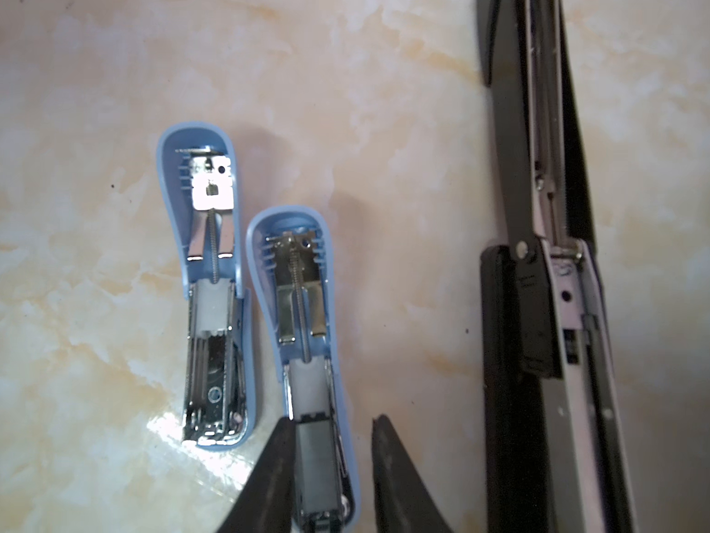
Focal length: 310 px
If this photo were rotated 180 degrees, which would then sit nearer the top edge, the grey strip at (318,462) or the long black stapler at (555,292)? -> The grey strip
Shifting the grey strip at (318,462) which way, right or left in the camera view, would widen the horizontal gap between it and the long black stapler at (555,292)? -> Left
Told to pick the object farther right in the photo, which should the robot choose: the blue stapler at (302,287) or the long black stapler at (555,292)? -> The long black stapler
